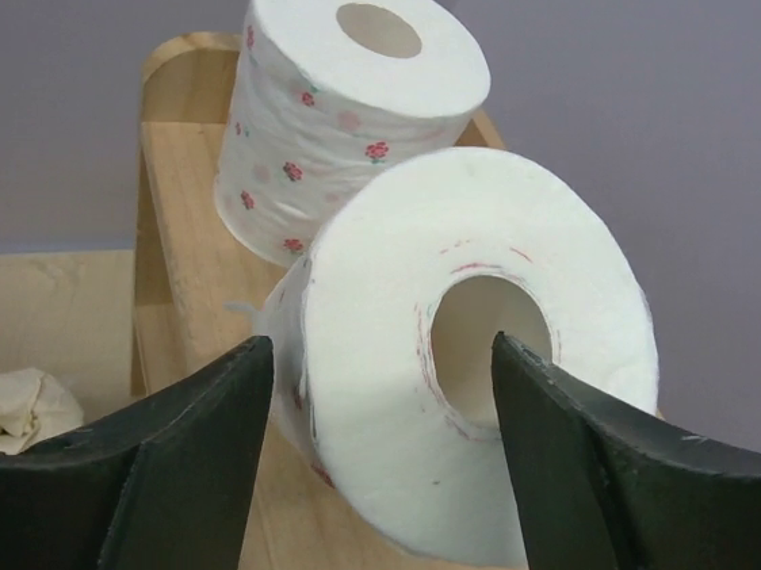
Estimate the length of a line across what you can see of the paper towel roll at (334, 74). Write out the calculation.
True span ≈ 12.8 cm
Edges: (220, 159), (434, 2)
Span in pixels = √((434 - 220)² + (159 - 2)²) = 265 px
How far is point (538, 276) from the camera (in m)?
0.15
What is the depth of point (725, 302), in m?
0.36
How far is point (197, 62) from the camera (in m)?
0.28
